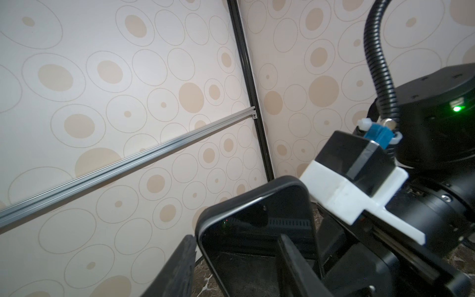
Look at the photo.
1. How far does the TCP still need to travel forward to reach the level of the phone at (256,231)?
0.3 in.
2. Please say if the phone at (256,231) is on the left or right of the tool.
Right.
